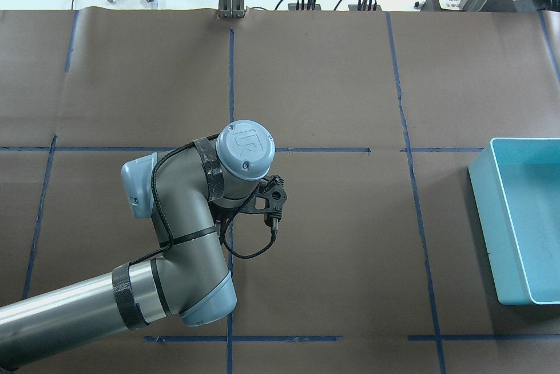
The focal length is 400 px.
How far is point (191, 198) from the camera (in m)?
0.494
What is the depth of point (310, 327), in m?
0.765
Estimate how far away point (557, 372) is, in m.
0.743
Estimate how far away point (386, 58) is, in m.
0.988
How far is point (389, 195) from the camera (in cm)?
86.1
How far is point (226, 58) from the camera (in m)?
0.986
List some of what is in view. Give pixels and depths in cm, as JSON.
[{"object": "black cables on power strip", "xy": [370, 4], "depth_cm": 113.1}, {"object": "teal plastic bin", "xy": [540, 201], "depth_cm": 85.5}]
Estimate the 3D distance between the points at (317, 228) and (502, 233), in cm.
34.8
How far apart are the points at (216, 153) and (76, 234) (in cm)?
46.3
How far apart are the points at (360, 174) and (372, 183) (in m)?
0.031
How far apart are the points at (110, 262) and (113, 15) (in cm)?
64.0
